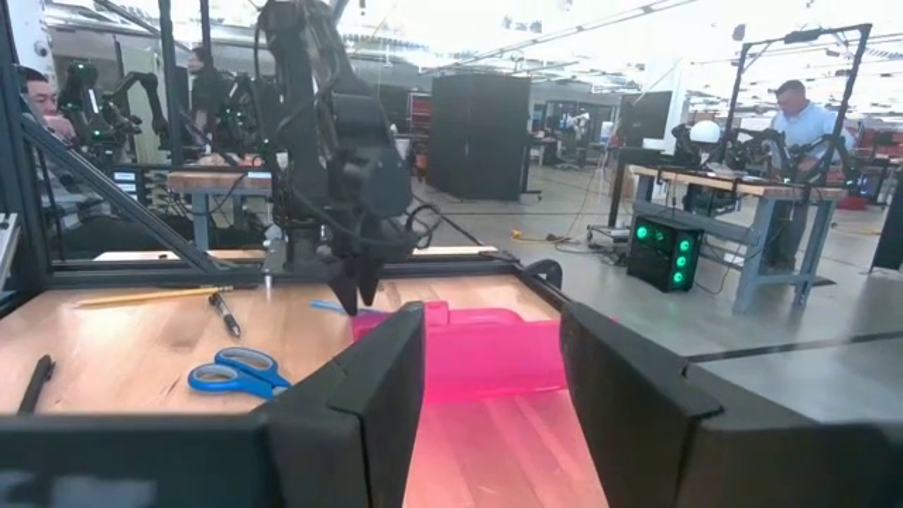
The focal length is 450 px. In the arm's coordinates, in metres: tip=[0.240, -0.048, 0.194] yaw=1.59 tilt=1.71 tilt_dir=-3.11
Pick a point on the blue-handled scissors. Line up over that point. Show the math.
Blue-handled scissors: pixel (243, 371)
Going straight down, the gripper lands: below the picture
Offset right in the picture ≈ -0.205 m
Offset up in the picture ≈ 0.301 m
Picture right, in the arm's axes = (cos(yaw), sin(yaw)) = (cos(1.59), sin(1.59)) = (-0.019, 1.000)
Picture up, in the arm's axes = (-sin(yaw), cos(yaw)) = (-1.000, -0.019)
Move = offset right * picture right + offset up * picture up = -0.205 * (-0.019, 1.000) + 0.301 * (-1.000, -0.019) = (-0.297, -0.211) m
New position = tip + move = (0.240, -0.048) + (-0.297, -0.211) = (-0.057, -0.259) m
Distance to move = sqrt((-0.297)^2 + (-0.211)^2) = 0.364 m
Already lined up (within 0.02 m)? 0.364 >= 0.02, so no
